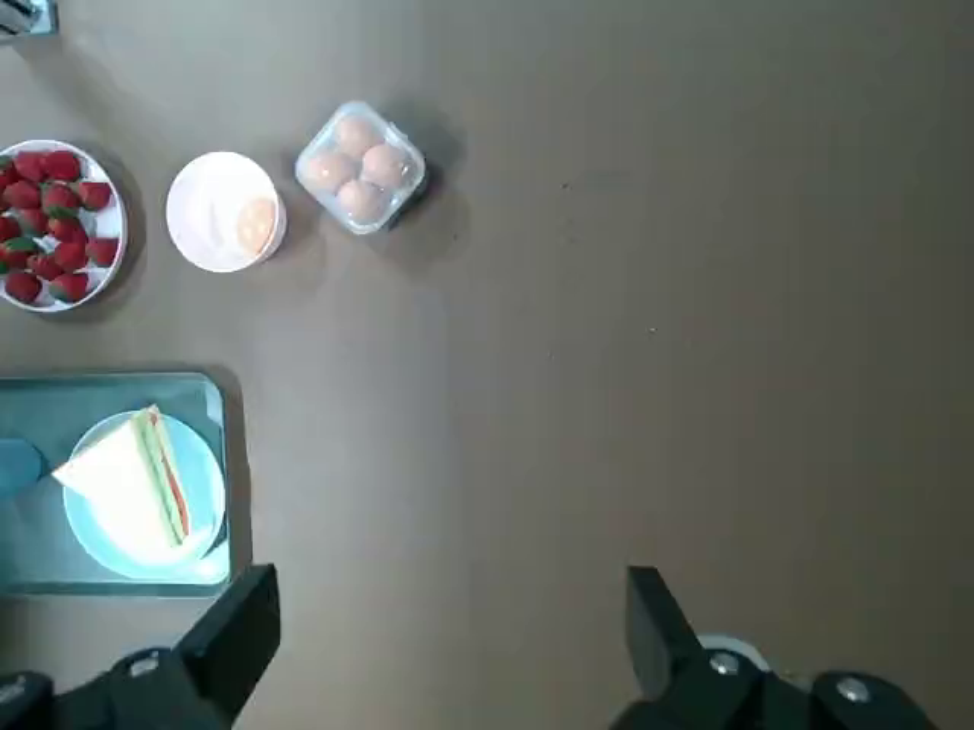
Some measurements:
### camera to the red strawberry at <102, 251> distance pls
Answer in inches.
about 24.6 inches

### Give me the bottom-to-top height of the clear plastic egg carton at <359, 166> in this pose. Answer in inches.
about 2.3 inches

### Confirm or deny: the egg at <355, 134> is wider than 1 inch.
yes

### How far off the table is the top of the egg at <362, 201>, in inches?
about 2.2 inches

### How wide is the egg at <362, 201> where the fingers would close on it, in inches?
about 1.7 inches

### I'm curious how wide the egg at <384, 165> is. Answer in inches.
about 1.6 inches

